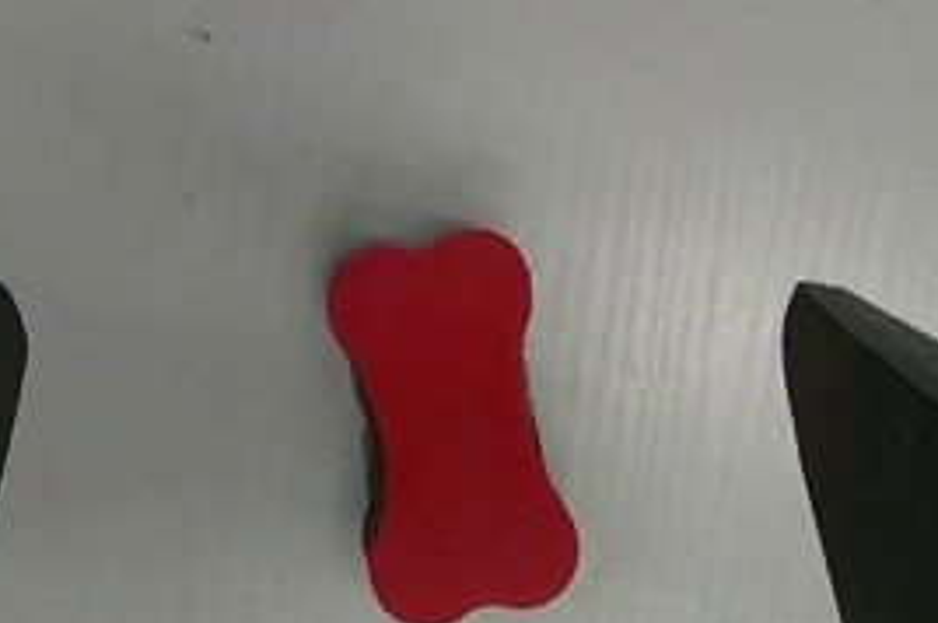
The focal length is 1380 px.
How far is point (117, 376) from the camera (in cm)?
27.4
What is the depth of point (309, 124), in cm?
27.5
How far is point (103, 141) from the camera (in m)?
0.27
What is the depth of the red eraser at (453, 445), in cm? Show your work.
Physical span ≈ 7.0 cm
Edges: (417, 245), (484, 610)
Apparent span = √((484 - 417)² + (610 - 245)²) = 371 px
Distance = focal length × physical span / apparent span = 1380 × 7.0 / 371 = 26.0 cm
